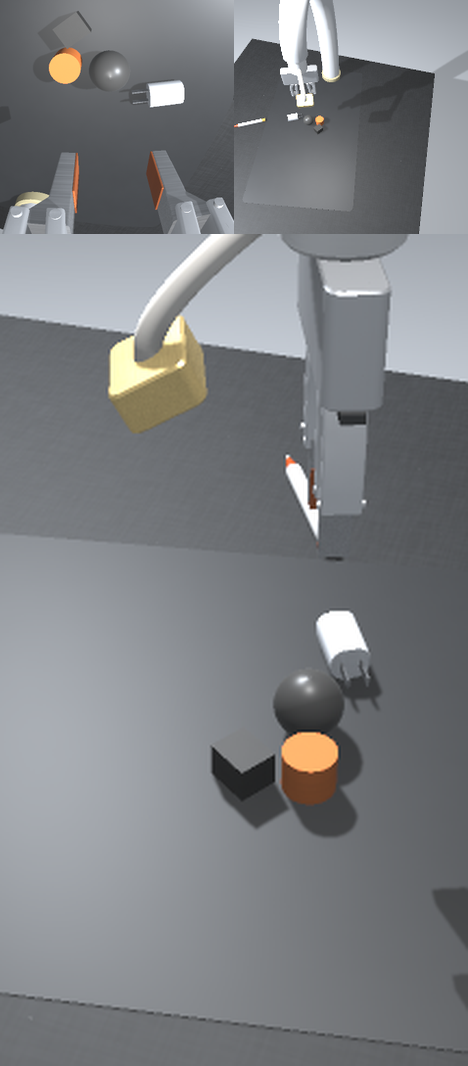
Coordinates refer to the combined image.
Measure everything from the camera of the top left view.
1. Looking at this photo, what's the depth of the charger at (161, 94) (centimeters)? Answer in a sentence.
The camera is separated from the charger at (161, 94) by 23.8 cm.
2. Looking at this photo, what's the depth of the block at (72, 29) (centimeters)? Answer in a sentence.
The camera is separated from the block at (72, 29) by 19.7 cm.
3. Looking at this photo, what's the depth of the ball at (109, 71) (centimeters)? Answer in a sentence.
The camera is separated from the ball at (109, 71) by 20.2 cm.
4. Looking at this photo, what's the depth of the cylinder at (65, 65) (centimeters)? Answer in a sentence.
The camera is separated from the cylinder at (65, 65) by 21.1 cm.
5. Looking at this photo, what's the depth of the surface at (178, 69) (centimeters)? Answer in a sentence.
The camera is separated from the surface at (178, 69) by 25.1 cm.
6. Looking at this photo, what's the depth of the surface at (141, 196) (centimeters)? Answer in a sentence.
The camera is separated from the surface at (141, 196) by 36.3 cm.
